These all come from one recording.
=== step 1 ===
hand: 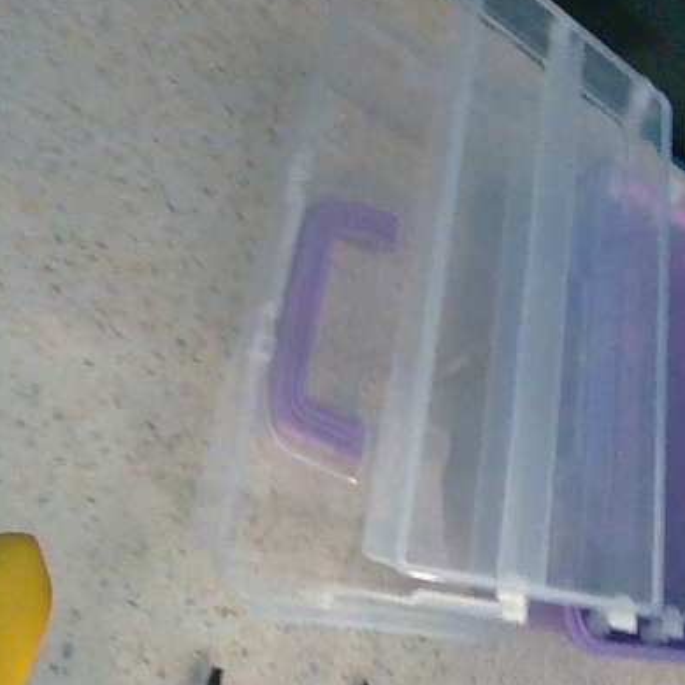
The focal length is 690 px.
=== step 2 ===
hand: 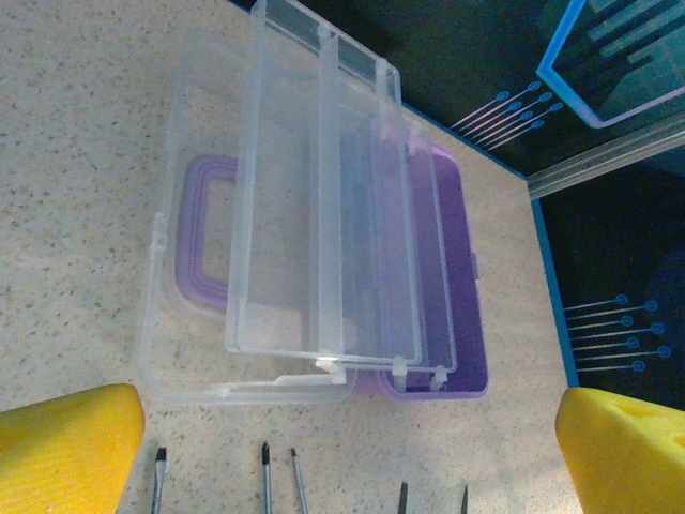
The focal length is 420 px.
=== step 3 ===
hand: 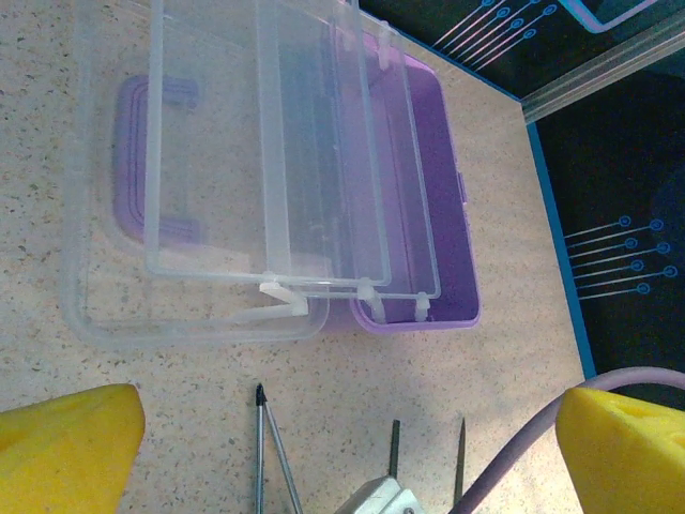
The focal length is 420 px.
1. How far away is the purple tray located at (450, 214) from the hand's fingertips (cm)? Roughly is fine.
Approximately 34 centimetres
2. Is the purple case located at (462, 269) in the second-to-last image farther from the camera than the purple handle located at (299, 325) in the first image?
Yes
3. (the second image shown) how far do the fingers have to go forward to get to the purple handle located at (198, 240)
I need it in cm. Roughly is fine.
Approximately 22 centimetres
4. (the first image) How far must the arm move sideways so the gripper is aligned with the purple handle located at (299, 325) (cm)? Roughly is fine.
Left by 4 centimetres
